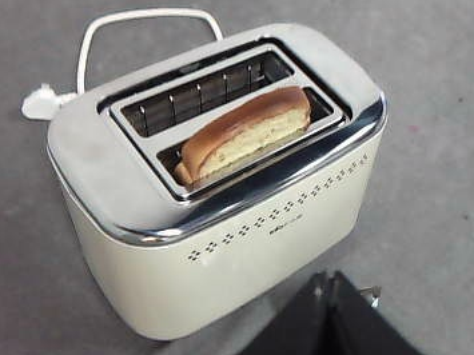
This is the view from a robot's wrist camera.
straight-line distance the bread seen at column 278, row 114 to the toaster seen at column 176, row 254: 116 mm.
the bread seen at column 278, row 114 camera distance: 417 mm.
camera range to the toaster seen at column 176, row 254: 403 mm.
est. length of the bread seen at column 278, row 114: 99 mm.
